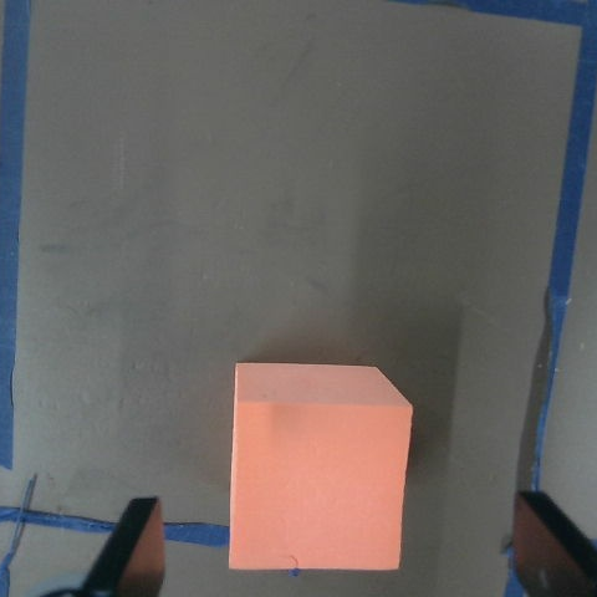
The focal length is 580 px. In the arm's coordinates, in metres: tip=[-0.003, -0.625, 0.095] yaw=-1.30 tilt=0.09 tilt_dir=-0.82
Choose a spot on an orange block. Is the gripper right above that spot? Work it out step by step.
Orange block: at (320, 429)
Where the gripper would land: (319, 464)
Offset right in the image: about 0.001 m
Offset up in the image: about 0.012 m
Image right, in the arm's axes = (cos(yaw), sin(yaw)) = (cos(-1.30), sin(-1.30)) = (0.267, -0.964)
Image up, in the arm's axes = (-sin(yaw), cos(yaw)) = (0.964, 0.267)
Move = offset right * image right + offset up * image up = 0.001 * (0.267, -0.964) + 0.012 * (0.964, 0.267) = (0.012, 0.002) m
Goal = tip + move = (-0.003, -0.625) + (0.012, 0.002) = (0.009, -0.623) m
Length of the move = sqrt(0.012^2 + 0.002^2) = 0.012 m
Lined up (within 0.02 m)? 0.012 < 0.02, so yes
